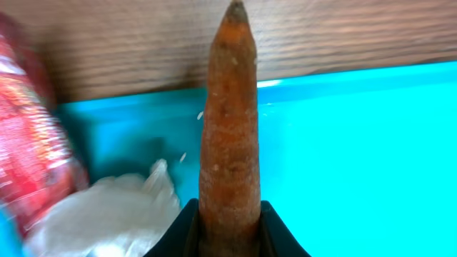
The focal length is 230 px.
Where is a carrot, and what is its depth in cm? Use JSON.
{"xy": [229, 203], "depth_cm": 7.3}
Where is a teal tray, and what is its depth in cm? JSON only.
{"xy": [358, 127], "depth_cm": 15.9}
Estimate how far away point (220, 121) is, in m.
0.077
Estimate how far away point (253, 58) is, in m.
0.081
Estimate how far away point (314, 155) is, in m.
0.162
